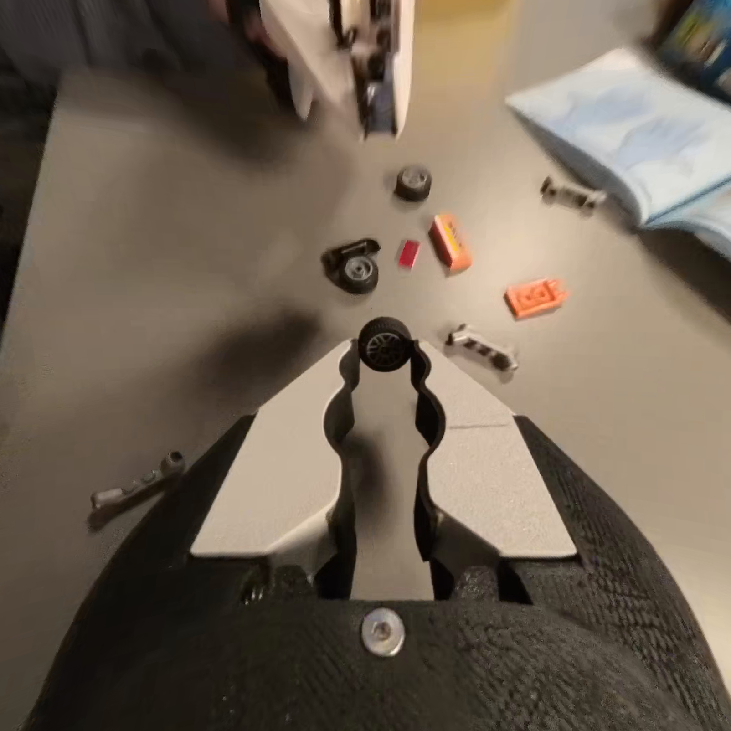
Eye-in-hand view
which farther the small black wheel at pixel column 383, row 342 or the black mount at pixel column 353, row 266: black mount
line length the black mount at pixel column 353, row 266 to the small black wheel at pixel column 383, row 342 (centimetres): 7.2
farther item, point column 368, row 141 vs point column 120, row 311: point column 368, row 141
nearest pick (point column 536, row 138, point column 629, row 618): point column 629, row 618
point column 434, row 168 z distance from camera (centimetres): 24.0
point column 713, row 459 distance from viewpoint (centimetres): 15.8
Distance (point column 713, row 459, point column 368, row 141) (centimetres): 26.5
